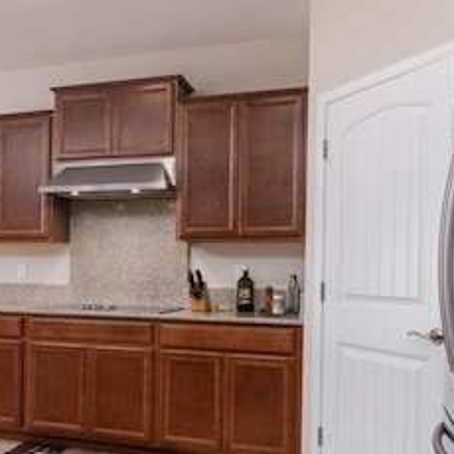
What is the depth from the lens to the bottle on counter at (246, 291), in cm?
358.6
